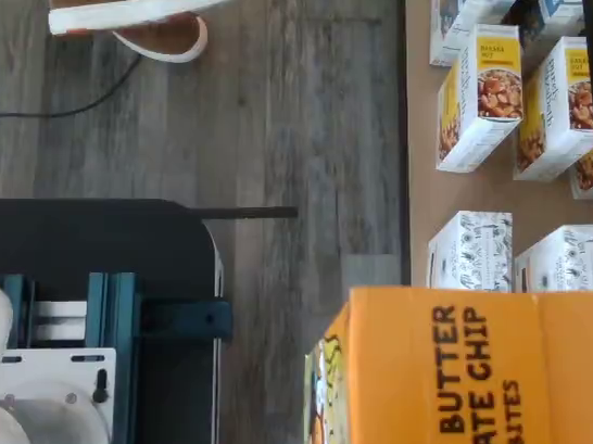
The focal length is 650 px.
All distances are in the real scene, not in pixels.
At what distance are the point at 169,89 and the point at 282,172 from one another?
24.3 centimetres

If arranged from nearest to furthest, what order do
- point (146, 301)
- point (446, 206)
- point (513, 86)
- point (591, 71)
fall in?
point (591, 71) → point (146, 301) → point (513, 86) → point (446, 206)

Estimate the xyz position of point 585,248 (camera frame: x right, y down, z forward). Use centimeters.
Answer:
(36.1, 3.3, 81.8)

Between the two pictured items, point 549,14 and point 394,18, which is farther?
point 394,18

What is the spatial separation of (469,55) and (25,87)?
732mm

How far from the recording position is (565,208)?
1005 mm

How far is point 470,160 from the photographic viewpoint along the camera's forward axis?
96.7 centimetres

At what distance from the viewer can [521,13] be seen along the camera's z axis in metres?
0.992

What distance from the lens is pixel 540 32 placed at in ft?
3.070

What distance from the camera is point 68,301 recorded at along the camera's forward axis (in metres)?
0.690

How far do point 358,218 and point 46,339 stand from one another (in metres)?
0.554

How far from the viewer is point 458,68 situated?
91.9 cm

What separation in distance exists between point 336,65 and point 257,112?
16.2cm

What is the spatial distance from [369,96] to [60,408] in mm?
756

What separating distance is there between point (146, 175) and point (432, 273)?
1.618ft

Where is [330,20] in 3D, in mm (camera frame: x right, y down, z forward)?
(61, -356, 1175)

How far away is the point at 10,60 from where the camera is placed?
114.2 centimetres

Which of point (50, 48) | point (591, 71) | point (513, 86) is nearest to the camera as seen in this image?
point (591, 71)

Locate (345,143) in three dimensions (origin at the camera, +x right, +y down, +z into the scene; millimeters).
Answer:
(84, -132, 1111)

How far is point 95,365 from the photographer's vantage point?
61.2 centimetres

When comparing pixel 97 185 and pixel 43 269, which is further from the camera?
pixel 97 185

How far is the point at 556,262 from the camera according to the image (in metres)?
0.830

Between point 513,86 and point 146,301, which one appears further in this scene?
point 513,86
